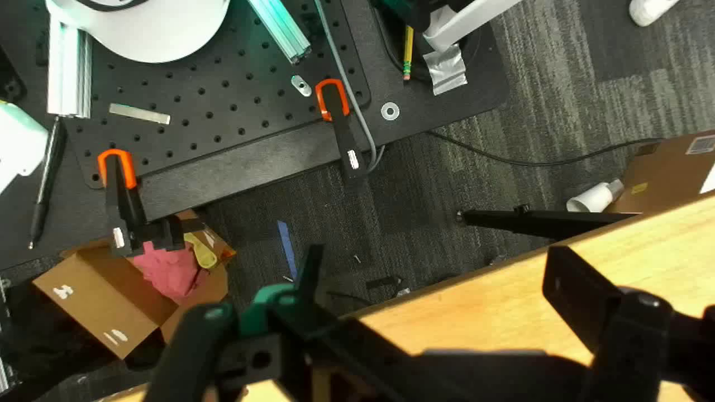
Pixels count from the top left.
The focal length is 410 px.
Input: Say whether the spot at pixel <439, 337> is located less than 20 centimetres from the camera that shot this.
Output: No.
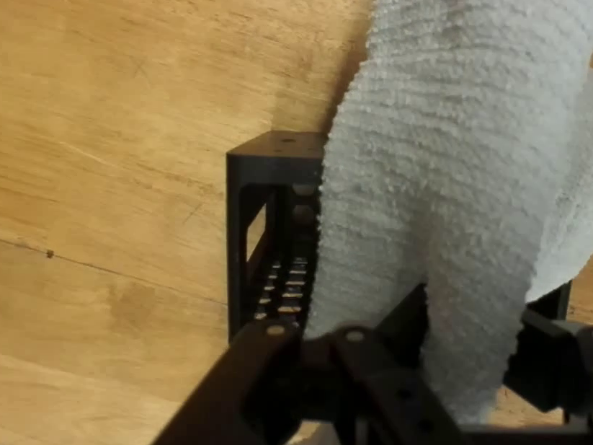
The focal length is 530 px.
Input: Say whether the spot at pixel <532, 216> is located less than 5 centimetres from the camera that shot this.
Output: No.
